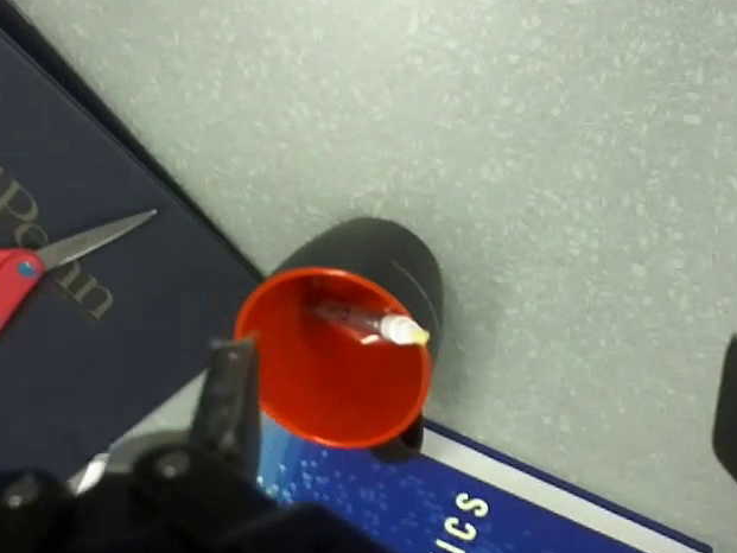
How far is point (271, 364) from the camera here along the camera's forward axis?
1.338 ft

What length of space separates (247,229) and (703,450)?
0.258 meters

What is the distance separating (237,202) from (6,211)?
0.442 ft

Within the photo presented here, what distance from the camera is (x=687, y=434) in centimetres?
44.6

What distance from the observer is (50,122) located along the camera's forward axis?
444 millimetres

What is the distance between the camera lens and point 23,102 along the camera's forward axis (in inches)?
17.36

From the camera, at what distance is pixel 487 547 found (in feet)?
1.520

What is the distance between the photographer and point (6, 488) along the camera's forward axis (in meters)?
0.105

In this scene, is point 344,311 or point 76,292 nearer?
point 344,311

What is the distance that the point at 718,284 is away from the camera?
1.343ft

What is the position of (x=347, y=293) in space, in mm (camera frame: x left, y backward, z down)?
(11, -447, 9)

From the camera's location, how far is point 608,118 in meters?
0.392

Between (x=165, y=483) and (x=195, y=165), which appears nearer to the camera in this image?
(x=165, y=483)

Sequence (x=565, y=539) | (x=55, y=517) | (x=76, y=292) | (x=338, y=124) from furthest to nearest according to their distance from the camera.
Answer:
(x=76, y=292), (x=565, y=539), (x=338, y=124), (x=55, y=517)

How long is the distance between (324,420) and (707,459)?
0.197 metres

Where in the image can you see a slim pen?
(374,321)

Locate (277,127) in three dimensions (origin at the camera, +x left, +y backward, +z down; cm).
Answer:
(4.6, -43.6, -7.5)

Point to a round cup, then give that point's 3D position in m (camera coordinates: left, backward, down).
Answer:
[331, 389], at (0.018, -0.422, 0.055)

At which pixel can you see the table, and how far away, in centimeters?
[621,132], 39.3 centimeters

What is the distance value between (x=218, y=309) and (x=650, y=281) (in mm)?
225
